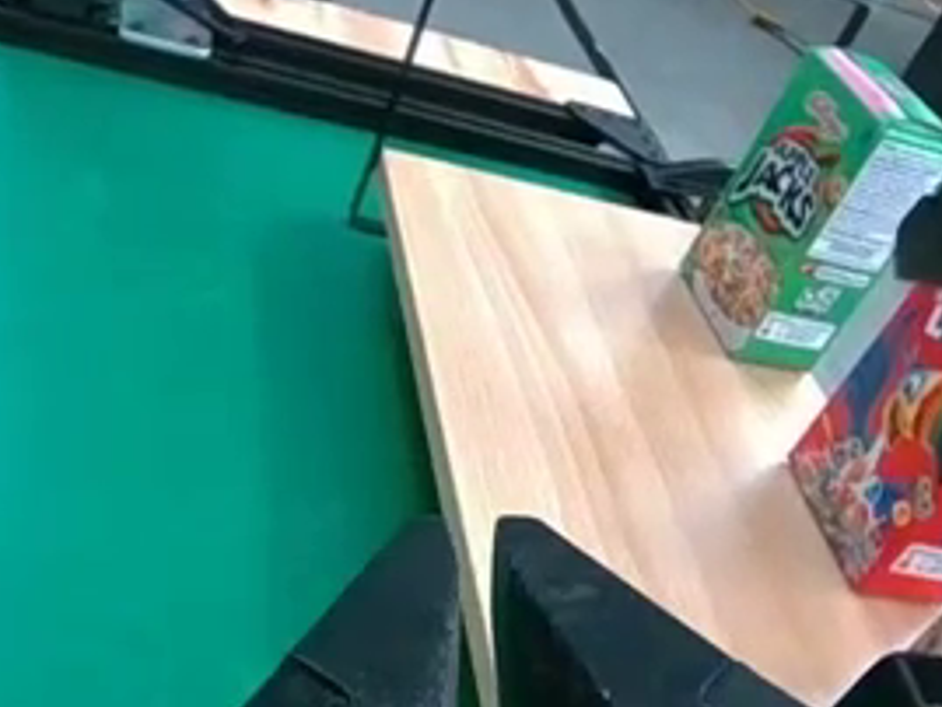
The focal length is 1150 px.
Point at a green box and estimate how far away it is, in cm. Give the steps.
Position in the image: (856, 152)
Endpoints: (722, 339), (899, 82)
Span in pixels = sqrt((899 - 722)^2 + (339 - 82)^2) = 312 px
Physical span: about 12.6 cm
Distance = focal length * physical span / span in pixels = 1150 * 12.6 / 312 = 46.4 cm
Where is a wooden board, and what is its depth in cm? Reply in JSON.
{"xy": [607, 428], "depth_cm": 44.1}
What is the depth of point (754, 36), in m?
3.962
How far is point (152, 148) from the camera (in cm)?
57.1
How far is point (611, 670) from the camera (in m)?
0.074
